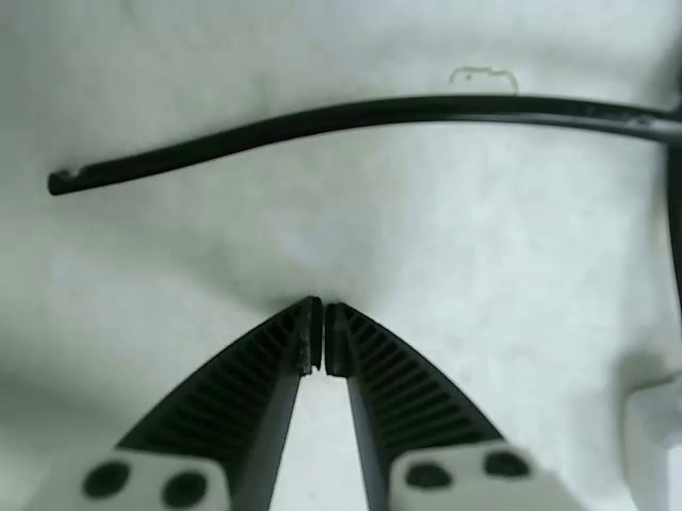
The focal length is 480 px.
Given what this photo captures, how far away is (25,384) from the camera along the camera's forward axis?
0.455 ft

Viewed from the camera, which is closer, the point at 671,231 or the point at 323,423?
the point at 671,231

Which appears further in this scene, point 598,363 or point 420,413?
point 598,363

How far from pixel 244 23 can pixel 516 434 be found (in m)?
0.126

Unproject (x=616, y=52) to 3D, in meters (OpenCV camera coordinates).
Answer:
(0.053, -0.037, 0.091)

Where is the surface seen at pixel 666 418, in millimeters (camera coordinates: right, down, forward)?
(80, 41, 117)

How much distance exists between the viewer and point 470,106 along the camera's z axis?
9.3cm

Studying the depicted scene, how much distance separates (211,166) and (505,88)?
63 mm

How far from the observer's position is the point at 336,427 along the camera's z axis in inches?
5.51

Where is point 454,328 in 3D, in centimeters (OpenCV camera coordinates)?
(3.0, 2.0, 12.2)

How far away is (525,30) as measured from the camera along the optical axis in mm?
90

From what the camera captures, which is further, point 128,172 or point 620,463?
point 620,463

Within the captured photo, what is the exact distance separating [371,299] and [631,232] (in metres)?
0.060

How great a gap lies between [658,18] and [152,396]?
0.148 metres

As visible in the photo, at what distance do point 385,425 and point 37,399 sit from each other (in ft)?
0.365

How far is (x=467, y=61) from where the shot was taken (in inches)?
3.66

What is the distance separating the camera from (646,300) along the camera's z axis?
0.116m

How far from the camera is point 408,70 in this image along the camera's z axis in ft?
0.309

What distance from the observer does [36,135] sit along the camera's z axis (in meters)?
0.105

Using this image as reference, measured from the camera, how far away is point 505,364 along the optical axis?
12.7 cm

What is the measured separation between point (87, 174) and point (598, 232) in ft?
0.372
